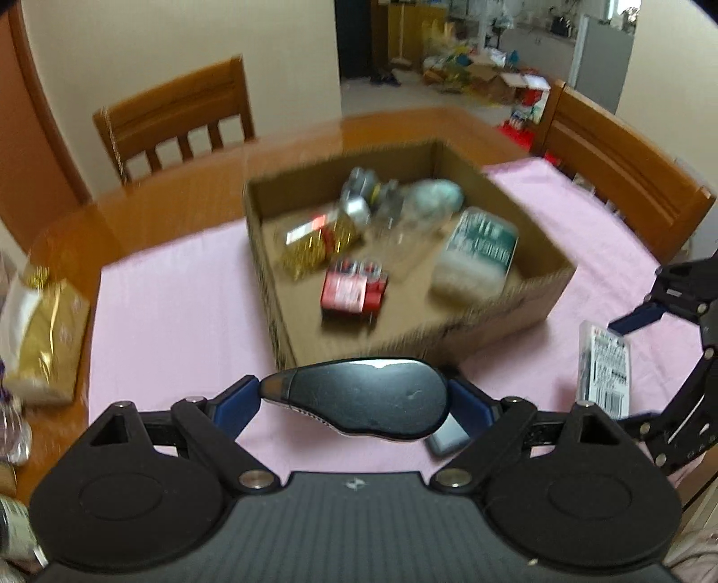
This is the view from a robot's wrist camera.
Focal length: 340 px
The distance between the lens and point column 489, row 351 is 28.3 cm.
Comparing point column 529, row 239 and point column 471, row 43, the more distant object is point column 471, row 43.
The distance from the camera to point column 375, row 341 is 28.0 cm.
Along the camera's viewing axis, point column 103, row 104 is 125.3 cm out.
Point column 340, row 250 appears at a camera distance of 32.7 cm.
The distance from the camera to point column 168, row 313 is 31.9 cm.
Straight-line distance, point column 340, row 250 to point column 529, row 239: 18.7 cm.
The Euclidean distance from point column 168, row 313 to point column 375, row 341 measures 22.2 cm.
